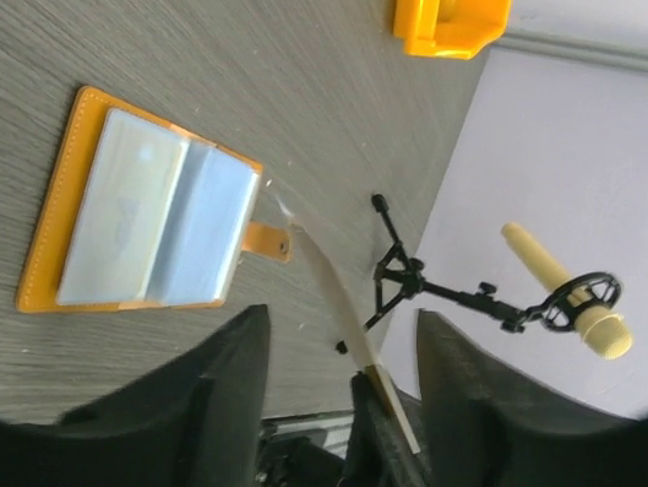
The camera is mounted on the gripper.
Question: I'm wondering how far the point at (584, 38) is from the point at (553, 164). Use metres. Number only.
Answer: 0.225

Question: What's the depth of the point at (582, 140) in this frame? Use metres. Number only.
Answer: 0.874

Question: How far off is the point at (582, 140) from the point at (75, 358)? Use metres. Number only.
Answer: 0.853

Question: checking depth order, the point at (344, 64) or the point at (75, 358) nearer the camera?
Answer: point at (75, 358)

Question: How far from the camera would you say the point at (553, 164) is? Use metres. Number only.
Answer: 0.879

